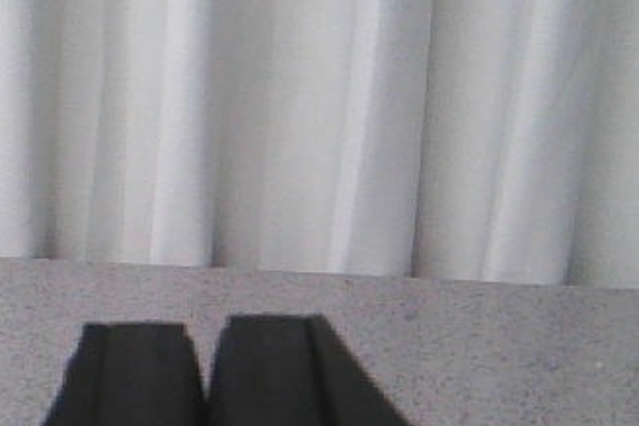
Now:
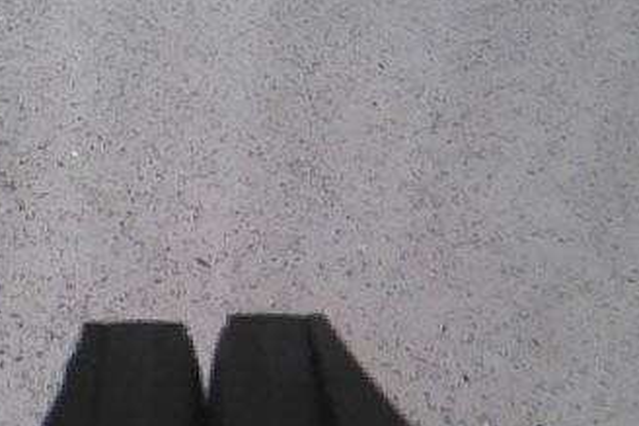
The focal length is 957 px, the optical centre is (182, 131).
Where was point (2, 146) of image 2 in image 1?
out of view
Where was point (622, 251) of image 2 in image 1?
out of view
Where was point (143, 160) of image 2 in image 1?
out of view
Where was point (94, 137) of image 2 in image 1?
out of view
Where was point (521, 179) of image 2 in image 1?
out of view
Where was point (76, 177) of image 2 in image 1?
out of view
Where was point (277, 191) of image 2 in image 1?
out of view
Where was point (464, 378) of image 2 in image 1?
out of view
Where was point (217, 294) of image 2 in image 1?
out of view
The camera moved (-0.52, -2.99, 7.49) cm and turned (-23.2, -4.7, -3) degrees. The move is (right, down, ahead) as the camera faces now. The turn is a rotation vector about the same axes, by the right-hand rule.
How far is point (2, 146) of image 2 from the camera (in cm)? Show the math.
Match in image 1: out of view, so can't triangulate
Estimated depth ~ 40.6 cm
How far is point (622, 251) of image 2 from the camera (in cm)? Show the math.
Match in image 1: out of view, so can't triangulate
Estimated depth ~ 38.0 cm
